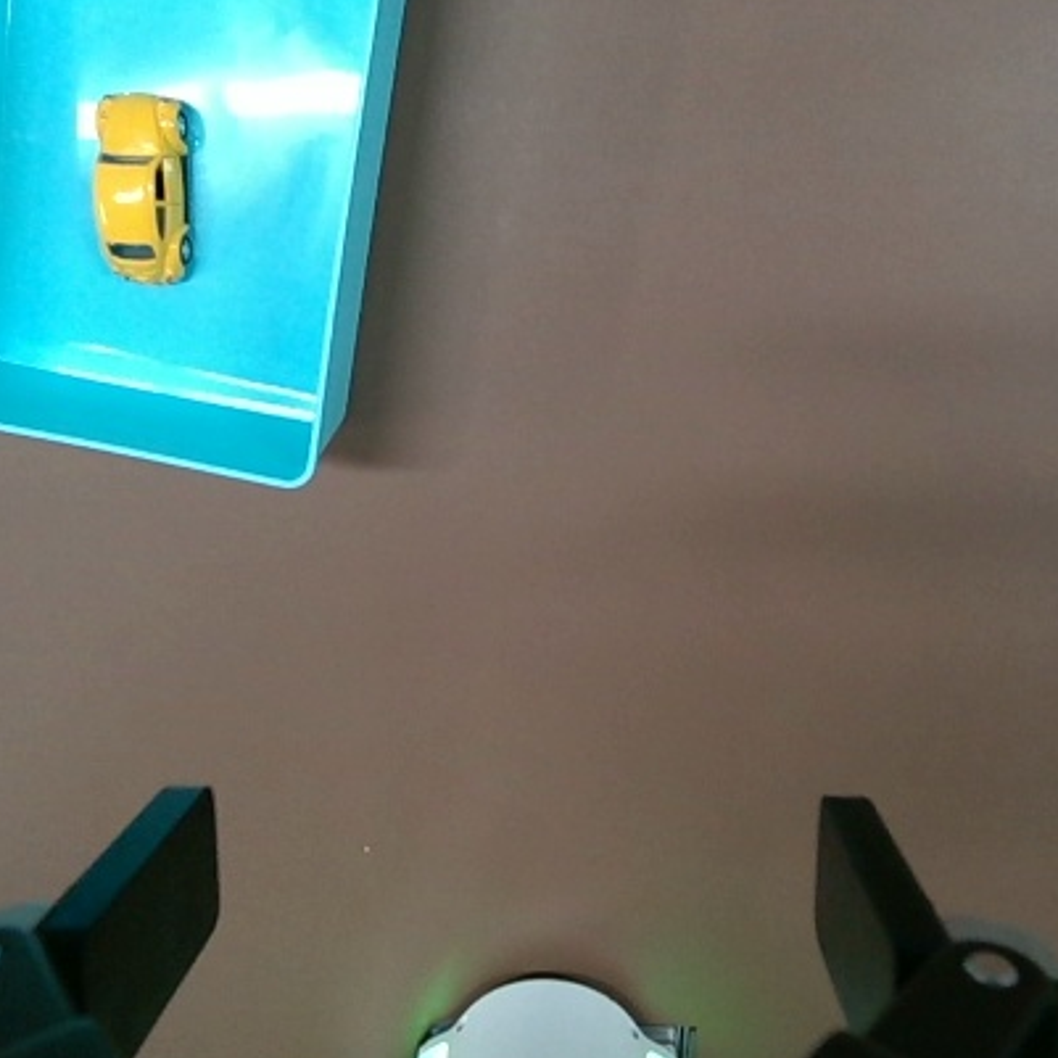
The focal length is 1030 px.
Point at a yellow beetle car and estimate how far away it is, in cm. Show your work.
Position in the image: (143, 225)
Edges: (143, 93), (143, 283)
Size in the image = 283 - 93 = 190 px
Physical size: about 10.4 cm
Depth = focal length * physical size / size in the image = 1030 * 10.4 / 190 = 56.4 cm
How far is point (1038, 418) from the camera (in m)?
0.624
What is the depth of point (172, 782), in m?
0.694
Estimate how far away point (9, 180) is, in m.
0.601
